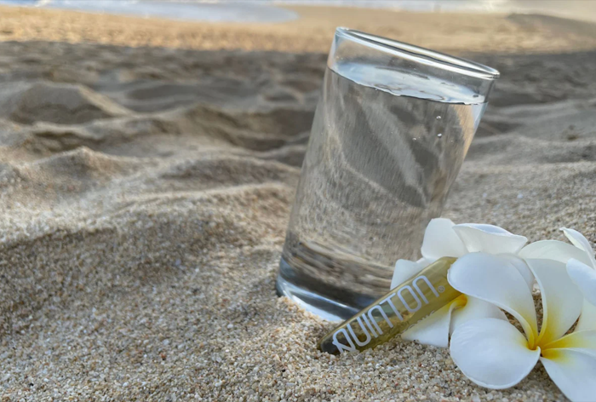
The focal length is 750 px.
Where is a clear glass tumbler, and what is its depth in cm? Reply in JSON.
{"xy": [376, 166], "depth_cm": 35.8}
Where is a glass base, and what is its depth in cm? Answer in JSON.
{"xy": [314, 297], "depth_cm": 38.1}
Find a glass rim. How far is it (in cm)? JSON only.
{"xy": [421, 54], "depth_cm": 34.6}
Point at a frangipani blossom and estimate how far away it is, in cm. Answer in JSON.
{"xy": [459, 247], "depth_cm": 32.7}
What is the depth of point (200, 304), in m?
0.39
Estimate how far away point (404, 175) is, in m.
0.36
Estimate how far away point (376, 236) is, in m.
0.36
